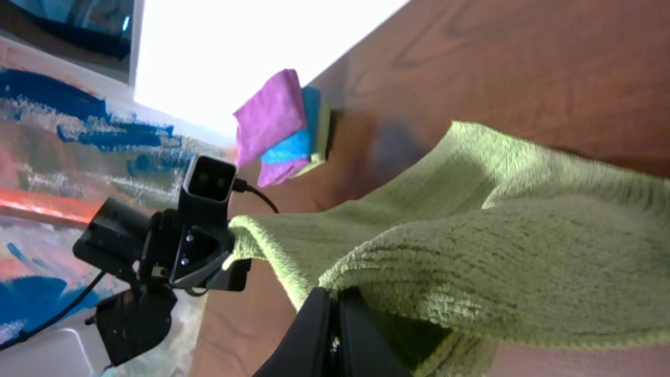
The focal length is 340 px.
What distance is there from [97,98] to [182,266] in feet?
3.552

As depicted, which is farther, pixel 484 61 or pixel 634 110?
pixel 484 61

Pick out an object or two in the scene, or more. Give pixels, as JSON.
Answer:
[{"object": "cloth", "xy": [523, 241]}]

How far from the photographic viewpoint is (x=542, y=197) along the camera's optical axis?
0.780 feet

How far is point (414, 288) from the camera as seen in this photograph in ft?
0.306

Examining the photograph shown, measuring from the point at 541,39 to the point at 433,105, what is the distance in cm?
12.1

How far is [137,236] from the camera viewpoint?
0.359 meters

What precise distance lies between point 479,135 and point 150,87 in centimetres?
105.9

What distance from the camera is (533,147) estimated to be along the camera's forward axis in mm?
269

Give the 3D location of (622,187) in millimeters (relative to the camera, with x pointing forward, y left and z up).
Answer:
(208, -180, -1)

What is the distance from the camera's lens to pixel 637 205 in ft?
0.650

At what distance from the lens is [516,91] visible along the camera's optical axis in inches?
11.86

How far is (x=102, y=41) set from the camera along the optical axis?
1.095 meters

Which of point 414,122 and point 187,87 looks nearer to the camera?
point 414,122

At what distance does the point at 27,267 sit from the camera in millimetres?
997

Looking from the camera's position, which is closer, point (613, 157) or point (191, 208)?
point (613, 157)

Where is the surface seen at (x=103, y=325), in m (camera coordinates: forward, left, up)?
(0.334, 0.228, -0.138)

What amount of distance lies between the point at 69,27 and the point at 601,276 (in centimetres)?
141.6
